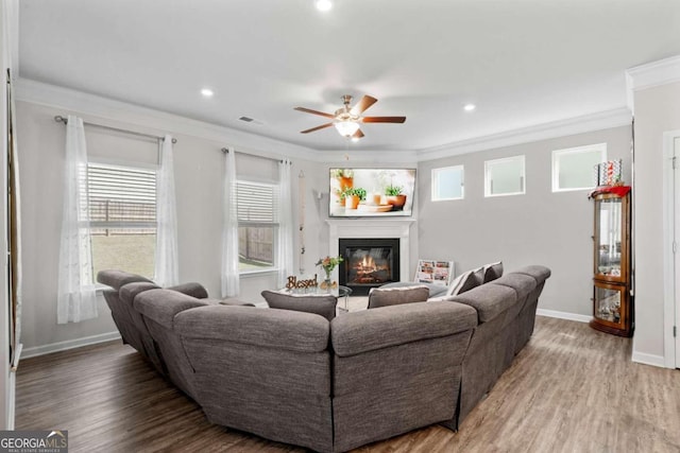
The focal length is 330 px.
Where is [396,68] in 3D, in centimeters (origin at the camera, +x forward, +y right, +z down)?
(308, 53, -147)

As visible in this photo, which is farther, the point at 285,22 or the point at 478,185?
the point at 478,185

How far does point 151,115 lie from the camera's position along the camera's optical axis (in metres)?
4.16

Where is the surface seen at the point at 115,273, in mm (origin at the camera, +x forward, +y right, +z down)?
(3199, -2165, 450)

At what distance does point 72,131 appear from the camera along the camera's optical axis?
3.52m

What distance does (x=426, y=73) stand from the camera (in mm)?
3188

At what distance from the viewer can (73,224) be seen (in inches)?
137

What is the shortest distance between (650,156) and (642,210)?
1.68 ft

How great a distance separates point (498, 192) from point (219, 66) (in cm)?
447

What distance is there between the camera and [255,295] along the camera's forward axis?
17.7ft

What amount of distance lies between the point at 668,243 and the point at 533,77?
6.47 ft

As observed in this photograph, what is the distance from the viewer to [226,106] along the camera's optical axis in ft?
13.3

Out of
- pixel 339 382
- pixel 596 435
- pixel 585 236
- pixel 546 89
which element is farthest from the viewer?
pixel 585 236

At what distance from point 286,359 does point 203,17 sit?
2.35 metres

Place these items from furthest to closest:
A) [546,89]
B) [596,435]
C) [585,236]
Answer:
[585,236] → [546,89] → [596,435]

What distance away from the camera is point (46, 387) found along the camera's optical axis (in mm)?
2674

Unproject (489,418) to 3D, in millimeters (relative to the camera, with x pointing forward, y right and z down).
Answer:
(2244, 1009, 1300)

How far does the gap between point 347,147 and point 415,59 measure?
315 cm

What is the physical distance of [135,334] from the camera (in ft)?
9.89

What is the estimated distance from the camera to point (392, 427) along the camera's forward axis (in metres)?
1.95

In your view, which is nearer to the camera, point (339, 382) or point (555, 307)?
point (339, 382)

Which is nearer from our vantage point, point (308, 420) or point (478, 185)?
point (308, 420)

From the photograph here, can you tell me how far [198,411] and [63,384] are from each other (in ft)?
4.42
